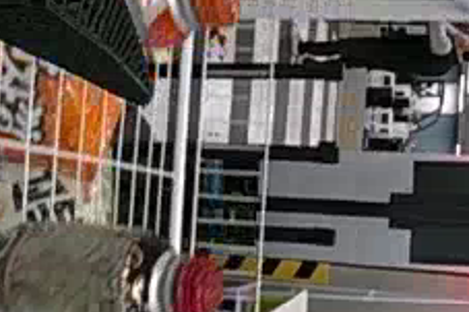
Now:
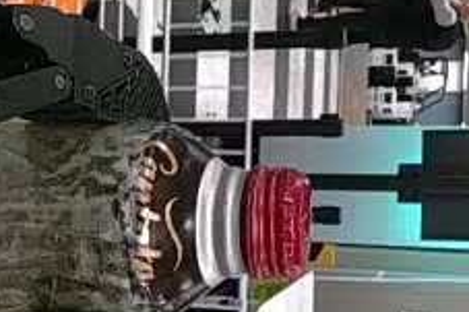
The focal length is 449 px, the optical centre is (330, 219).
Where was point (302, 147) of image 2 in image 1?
[301, 172]
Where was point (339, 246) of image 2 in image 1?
[333, 265]
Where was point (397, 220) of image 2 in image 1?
[388, 243]
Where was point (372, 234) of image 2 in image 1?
[364, 256]
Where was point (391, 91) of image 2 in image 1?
[388, 112]
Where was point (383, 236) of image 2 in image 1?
[374, 258]
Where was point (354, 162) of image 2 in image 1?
[349, 185]
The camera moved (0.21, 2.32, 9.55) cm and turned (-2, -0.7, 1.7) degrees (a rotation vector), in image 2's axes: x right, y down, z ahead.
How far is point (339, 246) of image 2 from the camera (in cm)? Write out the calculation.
Match in image 1: (333, 265)
Lens distortion: small
With the camera's turn undone = (333, 265) rotated by (2, 0.7, -1.7) degrees = (340, 249)
Disparity in y = 249 − 246 = 3 px, too small to triangulate
Depth ≈ 211.0 cm
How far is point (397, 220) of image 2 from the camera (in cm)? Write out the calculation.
Match in image 1: (388, 243)
Lens distortion: small
With the camera's turn undone = (388, 243) rotated by (2, 0.7, -1.7) degrees = (394, 226)
Disparity in y = 226 − 220 = 6 px, too small to triangulate
Depth ≈ 205.3 cm
